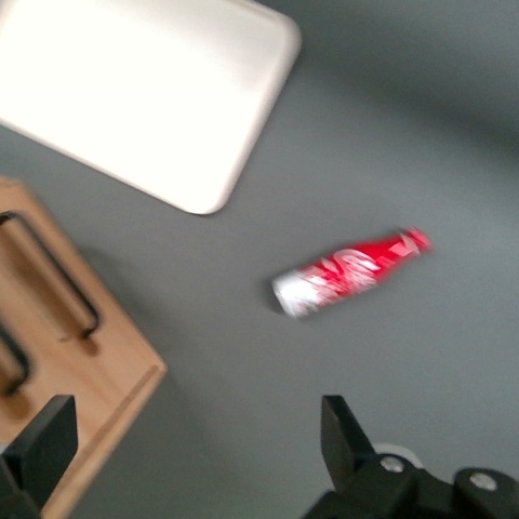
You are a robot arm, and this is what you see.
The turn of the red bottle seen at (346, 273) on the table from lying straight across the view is 24°.
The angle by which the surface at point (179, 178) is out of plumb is 89°.
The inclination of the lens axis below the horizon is 82°.
